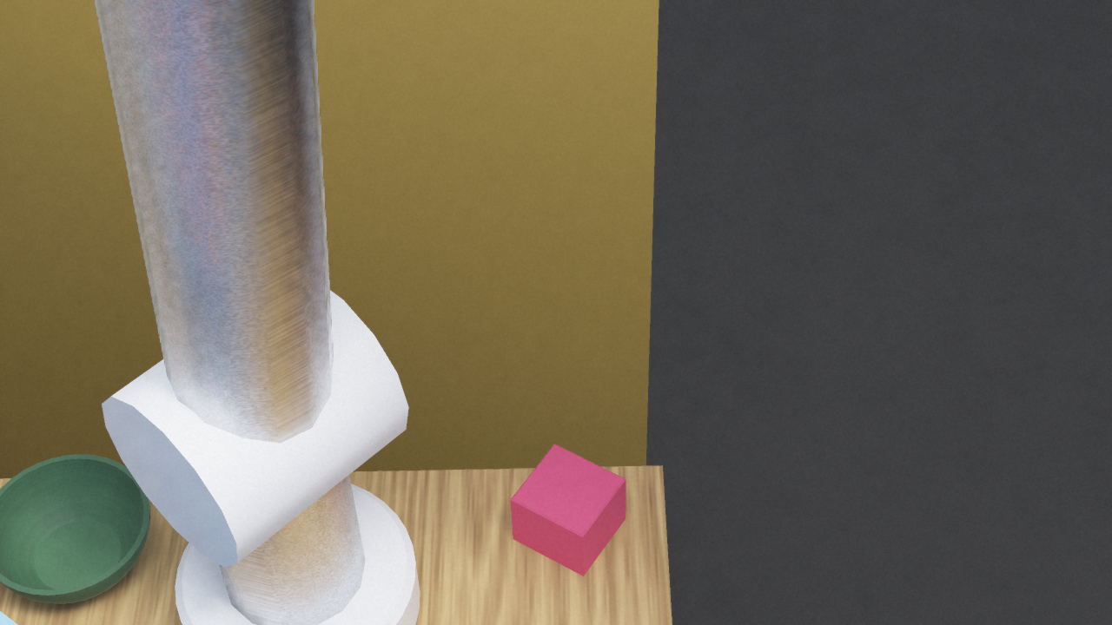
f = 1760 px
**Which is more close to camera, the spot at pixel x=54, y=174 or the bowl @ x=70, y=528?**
The bowl @ x=70, y=528.

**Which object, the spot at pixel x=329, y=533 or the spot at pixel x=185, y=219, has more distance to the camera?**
The spot at pixel x=329, y=533.

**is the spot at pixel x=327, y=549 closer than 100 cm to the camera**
Yes.

